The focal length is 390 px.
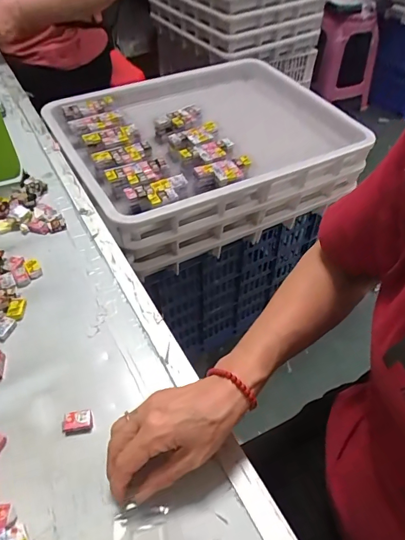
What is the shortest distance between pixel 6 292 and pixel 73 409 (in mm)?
177

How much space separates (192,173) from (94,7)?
2.500ft

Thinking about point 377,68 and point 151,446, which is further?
point 377,68

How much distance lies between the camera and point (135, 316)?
465mm

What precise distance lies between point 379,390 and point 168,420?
164 mm

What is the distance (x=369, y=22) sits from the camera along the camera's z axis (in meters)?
2.05

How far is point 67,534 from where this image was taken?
0.32m

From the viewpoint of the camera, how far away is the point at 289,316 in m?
0.38

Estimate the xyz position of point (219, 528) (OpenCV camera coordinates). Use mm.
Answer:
(14, 215, 327)

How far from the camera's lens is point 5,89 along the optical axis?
90.1cm

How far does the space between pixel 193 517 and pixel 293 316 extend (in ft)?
0.64

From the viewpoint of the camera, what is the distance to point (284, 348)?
0.36m

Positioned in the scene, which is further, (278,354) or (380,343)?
(278,354)

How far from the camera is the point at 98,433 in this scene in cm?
37.7

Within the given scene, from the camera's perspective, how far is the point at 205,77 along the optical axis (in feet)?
3.88

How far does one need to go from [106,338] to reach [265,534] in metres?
0.25

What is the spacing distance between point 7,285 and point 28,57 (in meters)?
1.02

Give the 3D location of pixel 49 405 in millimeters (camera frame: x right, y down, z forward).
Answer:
(-155, 136, 397)

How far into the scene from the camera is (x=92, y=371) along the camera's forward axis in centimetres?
42.6

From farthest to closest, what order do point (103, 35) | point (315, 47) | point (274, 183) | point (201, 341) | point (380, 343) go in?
point (315, 47) > point (103, 35) > point (201, 341) > point (274, 183) > point (380, 343)

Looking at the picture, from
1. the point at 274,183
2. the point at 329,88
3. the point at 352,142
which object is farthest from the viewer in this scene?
the point at 329,88

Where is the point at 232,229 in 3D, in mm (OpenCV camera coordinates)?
(63, -85, 827)

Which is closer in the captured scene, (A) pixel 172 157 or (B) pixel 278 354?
(B) pixel 278 354
